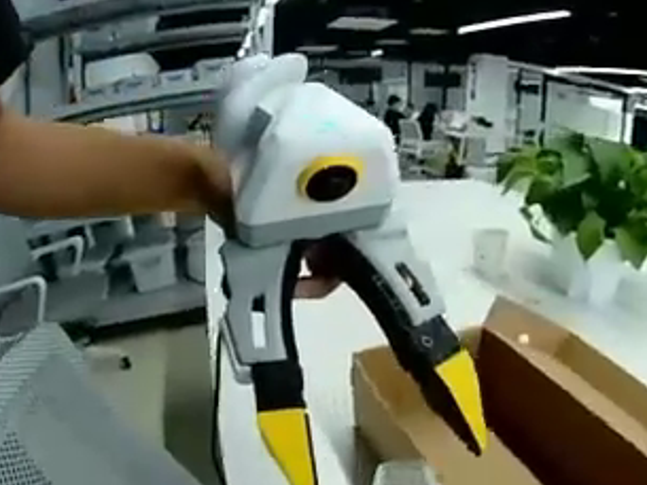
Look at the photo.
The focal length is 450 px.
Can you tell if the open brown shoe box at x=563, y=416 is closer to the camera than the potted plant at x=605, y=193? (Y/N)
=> Y
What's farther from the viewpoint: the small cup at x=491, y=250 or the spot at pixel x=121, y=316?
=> the spot at pixel x=121, y=316
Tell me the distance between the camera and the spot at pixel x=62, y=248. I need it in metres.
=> 2.05 m
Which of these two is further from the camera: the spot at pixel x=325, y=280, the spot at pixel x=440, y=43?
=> the spot at pixel x=440, y=43
